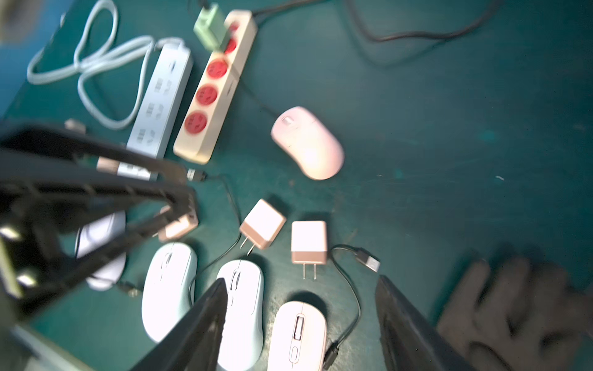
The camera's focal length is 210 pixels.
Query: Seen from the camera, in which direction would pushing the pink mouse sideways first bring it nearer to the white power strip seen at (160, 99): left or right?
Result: left
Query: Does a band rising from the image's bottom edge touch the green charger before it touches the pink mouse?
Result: no
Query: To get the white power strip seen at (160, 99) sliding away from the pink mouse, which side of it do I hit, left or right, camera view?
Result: right
